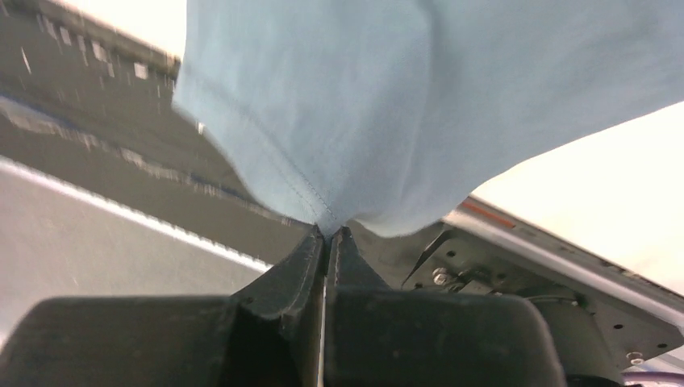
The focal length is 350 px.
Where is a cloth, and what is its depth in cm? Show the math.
Position in the image: (403, 105)
Opposite edges: (191, 118), (635, 118)
Apparent size = 635 - 191 = 444 px
Real size ≈ 23.1 cm
Distance = focal length × real size / apparent size = 350 × 23.1 / 444 = 18.2 cm
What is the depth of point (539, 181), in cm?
19.4
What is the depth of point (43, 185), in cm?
25.8
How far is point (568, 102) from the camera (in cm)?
16.4
